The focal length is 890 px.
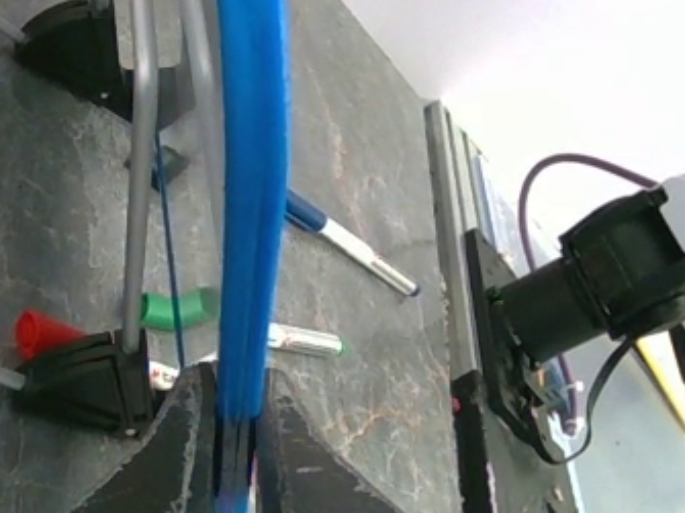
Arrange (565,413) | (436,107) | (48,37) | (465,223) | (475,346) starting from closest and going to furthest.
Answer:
(48,37)
(475,346)
(565,413)
(465,223)
(436,107)

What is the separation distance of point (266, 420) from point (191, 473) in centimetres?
1.9

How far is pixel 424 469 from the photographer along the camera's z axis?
45.5 centimetres

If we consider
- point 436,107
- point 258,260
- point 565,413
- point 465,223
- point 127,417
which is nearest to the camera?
point 258,260

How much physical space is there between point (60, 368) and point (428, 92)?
2.281 feet

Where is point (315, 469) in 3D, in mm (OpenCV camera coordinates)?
(-3, 24, 98)

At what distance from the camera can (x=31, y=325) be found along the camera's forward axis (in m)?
0.266

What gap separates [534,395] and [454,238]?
135 mm

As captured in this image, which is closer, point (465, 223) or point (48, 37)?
point (48, 37)

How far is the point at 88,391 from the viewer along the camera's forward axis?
25.1 centimetres

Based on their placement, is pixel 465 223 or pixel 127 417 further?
pixel 465 223

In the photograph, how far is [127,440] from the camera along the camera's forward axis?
280 millimetres

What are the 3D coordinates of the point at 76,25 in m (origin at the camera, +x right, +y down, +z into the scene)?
(-0.101, -0.088, 0.329)

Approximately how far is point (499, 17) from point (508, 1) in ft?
0.054

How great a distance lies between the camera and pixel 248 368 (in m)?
0.110

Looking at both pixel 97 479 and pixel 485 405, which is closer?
pixel 97 479

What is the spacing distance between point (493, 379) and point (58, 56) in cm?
35.7

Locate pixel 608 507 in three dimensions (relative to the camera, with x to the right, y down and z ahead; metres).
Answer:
(0.194, 0.186, 0.673)

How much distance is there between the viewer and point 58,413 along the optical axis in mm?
254

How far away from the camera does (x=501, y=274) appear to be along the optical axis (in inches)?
28.19

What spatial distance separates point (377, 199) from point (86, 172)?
0.292 meters

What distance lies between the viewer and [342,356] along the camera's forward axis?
17.31 inches

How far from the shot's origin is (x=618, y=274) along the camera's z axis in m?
0.598
